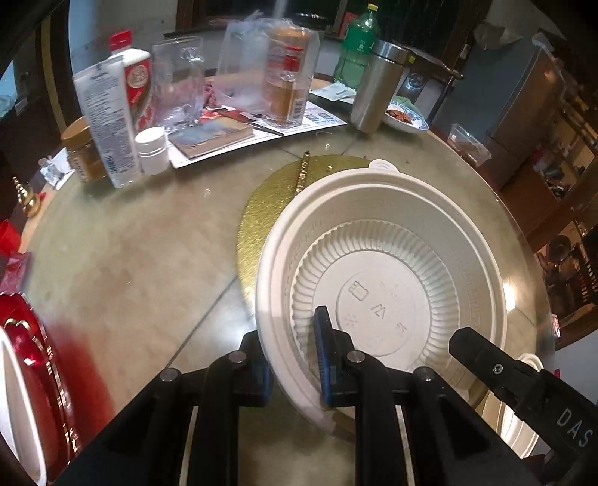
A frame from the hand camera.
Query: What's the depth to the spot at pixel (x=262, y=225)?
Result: 8.9 inches
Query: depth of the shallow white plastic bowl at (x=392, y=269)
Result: 5.7 inches
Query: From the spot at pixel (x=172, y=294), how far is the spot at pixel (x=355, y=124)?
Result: 16.0 inches
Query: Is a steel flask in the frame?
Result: yes
